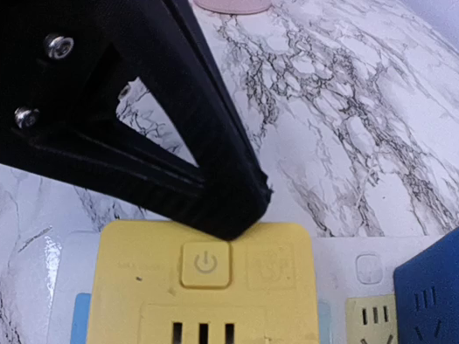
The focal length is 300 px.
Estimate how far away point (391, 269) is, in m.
0.129
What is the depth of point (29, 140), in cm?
7.0
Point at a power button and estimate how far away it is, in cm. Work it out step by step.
Position in the image: (205, 270)
Opposite edges: (183, 264), (229, 264)
Size in the image = 229 - 183 = 46 px
Physical size ≈ 1.2 cm
Depth = focal length * physical size / size in the image = 300 * 1.2 / 46 = 7.8 cm
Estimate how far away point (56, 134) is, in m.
0.077
